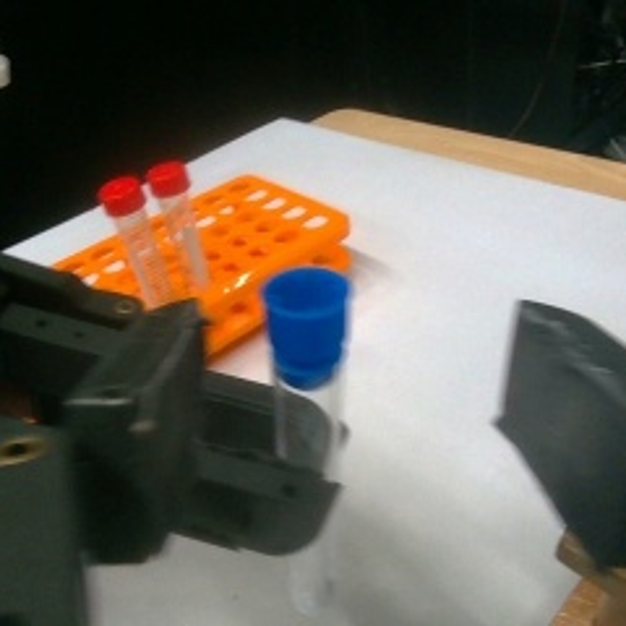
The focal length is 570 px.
Question: please estimate depth for the orange rack
[cm] Roughly is fine. Spell it out.
Answer: Thirty-seven centimetres.

Question: Give me the longest visible dimension of the blue cap at pixel (306, 293). [cm] Roughly is fine. Spell it out.
Answer: Two centimetres.

Question: closer to camera: the blue cap at pixel (306, 293) or the red cap at pixel (168, 176)?
Answer: The blue cap.

